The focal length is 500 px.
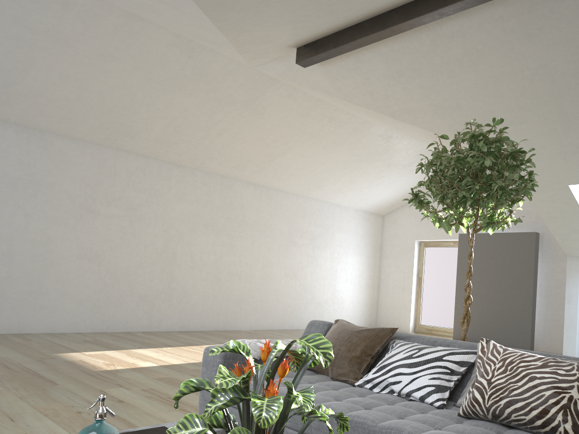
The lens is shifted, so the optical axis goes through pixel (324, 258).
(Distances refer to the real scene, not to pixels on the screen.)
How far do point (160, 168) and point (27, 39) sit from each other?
2.92 m

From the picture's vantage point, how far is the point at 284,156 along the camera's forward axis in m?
8.80

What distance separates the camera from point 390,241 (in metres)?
12.2

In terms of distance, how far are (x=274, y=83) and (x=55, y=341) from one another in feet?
14.4

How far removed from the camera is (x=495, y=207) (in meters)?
2.90

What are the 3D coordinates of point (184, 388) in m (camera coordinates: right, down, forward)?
(-0.31, 0.29, 1.11)

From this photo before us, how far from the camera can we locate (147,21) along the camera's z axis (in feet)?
18.1

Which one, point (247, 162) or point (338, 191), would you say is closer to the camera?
point (247, 162)

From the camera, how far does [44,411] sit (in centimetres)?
321

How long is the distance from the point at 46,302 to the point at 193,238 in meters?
2.49

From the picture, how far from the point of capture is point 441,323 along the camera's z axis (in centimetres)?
1127

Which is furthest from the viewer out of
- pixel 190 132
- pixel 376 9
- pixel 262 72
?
pixel 190 132

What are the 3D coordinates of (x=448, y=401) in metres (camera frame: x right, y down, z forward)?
(0.60, 0.69, 2.44)

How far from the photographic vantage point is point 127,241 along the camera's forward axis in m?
7.76

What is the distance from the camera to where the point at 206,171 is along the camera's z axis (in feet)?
28.7

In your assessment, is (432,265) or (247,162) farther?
(432,265)

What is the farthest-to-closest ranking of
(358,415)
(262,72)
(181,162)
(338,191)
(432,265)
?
(432,265) > (338,191) > (181,162) > (262,72) > (358,415)

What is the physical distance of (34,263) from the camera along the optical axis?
22.4ft

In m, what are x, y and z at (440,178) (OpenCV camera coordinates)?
(0.71, -0.49, 3.05)

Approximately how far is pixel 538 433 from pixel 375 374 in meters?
0.86

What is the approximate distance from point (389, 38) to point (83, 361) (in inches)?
180

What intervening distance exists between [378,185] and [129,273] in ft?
17.7

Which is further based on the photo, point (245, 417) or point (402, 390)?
point (402, 390)
